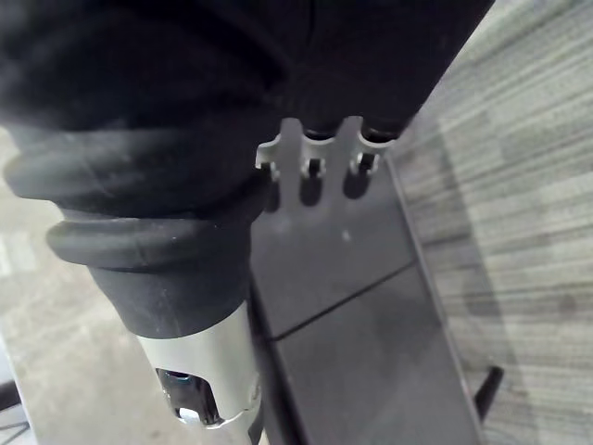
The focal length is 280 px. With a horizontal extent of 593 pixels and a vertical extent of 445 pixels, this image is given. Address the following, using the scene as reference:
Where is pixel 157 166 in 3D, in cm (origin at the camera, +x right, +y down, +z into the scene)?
(-2.4, -1.2, 5.0)

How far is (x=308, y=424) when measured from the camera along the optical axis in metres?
0.314

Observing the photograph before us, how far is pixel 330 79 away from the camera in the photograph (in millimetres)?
74

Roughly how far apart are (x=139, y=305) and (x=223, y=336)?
2.2cm

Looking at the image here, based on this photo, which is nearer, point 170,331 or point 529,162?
point 170,331

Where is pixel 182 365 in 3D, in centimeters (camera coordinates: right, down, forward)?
(-2.8, 3.5, 7.4)

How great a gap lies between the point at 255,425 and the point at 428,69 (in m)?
0.122

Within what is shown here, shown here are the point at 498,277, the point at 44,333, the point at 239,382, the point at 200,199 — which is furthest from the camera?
the point at 498,277

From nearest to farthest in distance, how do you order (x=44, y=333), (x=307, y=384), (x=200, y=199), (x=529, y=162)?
(x=200, y=199)
(x=44, y=333)
(x=307, y=384)
(x=529, y=162)

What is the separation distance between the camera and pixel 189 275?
0.062 m

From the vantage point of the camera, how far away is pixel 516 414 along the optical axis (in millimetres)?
659

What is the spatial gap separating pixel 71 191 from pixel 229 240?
31 mm

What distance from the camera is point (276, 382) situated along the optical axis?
1.000 ft

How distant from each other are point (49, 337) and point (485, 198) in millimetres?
727

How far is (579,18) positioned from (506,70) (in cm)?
11.9

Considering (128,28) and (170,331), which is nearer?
(128,28)

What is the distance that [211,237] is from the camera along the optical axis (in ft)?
0.199

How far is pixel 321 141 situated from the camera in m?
0.151

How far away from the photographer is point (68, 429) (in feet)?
0.651

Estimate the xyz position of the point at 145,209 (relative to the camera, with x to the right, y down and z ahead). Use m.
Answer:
(-0.028, -0.005, 0.054)

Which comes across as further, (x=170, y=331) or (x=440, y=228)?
(x=440, y=228)

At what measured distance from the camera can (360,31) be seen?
0.061 meters

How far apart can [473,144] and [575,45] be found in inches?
8.16
